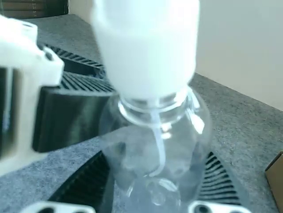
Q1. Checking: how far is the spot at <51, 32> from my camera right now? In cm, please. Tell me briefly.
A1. The spot at <51, 32> appears at a camera distance of 51.3 centimetres.

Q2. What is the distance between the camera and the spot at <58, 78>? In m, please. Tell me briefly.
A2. The spot at <58, 78> has a depth from the camera of 0.068 metres.

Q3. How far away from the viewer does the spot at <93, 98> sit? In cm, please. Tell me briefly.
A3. From where the picture was taken, the spot at <93, 98> is about 8.0 centimetres away.

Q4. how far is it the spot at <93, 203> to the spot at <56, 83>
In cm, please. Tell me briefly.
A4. The distance from the spot at <93, 203> to the spot at <56, 83> is 4.9 centimetres.

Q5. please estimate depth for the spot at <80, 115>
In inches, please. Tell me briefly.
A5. From where the picture was taken, the spot at <80, 115> is about 3.1 inches away.

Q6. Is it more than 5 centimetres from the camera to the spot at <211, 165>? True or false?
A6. True.

